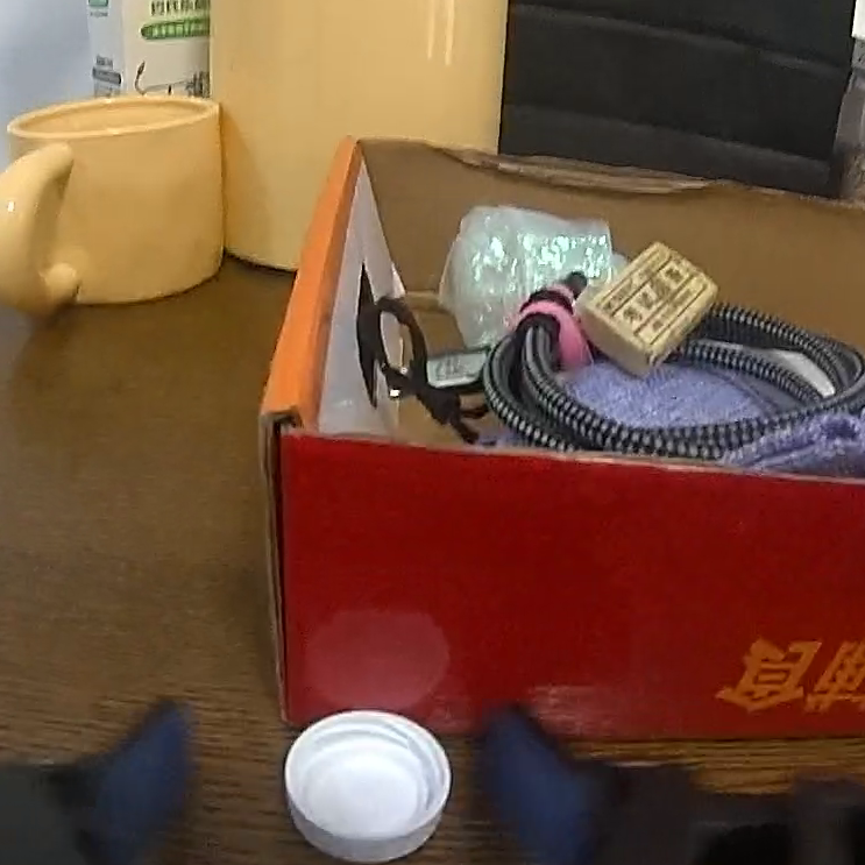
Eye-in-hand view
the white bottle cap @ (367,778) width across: 2.9 centimeters
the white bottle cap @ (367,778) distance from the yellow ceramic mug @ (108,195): 26.8 centimeters
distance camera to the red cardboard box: 14.3 centimeters
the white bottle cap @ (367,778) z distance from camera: 15.3 centimeters
